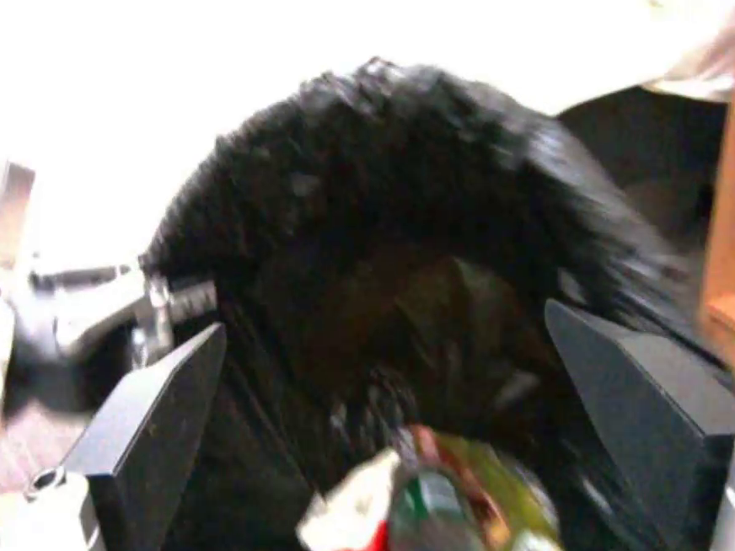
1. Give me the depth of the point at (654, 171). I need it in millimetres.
636 mm.
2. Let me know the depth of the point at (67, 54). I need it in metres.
0.436 m.
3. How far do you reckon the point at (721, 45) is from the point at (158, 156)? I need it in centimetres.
67.1 cm.
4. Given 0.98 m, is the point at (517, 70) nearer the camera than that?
Yes.
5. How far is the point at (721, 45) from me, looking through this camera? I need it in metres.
0.517 m.
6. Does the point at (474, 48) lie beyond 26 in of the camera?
No.
